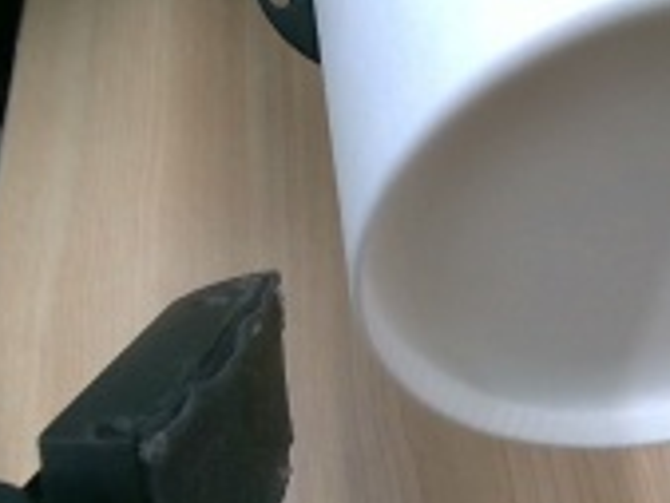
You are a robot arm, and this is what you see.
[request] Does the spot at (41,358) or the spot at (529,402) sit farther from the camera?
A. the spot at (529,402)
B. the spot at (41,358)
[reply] B
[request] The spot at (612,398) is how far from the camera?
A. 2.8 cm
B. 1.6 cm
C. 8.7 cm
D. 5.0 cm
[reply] C
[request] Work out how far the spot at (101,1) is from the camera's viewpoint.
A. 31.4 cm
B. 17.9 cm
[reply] A
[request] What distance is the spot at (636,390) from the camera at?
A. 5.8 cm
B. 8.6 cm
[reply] B
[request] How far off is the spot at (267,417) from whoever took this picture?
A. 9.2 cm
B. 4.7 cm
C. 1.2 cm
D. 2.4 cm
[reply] A
